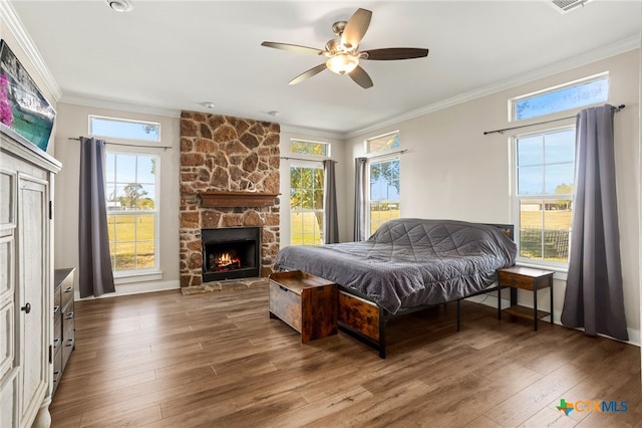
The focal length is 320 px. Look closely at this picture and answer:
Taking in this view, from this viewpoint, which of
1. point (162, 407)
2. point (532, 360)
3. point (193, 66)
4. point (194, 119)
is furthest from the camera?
point (194, 119)

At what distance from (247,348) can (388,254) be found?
185cm

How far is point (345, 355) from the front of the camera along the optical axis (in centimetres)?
276

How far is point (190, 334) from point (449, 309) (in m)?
3.09

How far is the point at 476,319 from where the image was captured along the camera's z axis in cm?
367

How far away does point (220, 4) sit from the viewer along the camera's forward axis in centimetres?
243

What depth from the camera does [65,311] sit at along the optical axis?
257 centimetres

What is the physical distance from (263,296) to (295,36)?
3.39 metres

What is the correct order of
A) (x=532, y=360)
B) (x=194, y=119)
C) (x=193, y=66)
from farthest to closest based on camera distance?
1. (x=194, y=119)
2. (x=193, y=66)
3. (x=532, y=360)

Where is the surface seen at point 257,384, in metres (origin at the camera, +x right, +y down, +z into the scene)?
(-0.47, 1.24, 2.33)

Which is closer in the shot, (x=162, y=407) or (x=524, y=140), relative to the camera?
(x=162, y=407)

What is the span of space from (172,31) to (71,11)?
72 centimetres

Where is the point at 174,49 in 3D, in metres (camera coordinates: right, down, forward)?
(-1.43, -1.60, 3.11)

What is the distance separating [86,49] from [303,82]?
223 cm

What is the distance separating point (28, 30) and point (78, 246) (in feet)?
9.18

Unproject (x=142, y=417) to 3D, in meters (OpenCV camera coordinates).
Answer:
(-1.10, 1.25, 1.96)

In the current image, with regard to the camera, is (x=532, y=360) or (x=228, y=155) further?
(x=228, y=155)

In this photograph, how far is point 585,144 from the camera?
319cm

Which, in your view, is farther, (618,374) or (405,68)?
(405,68)

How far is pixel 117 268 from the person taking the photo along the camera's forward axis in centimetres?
482

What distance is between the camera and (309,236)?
6477 mm

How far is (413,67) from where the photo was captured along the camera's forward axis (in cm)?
354

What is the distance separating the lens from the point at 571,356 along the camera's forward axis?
2719mm
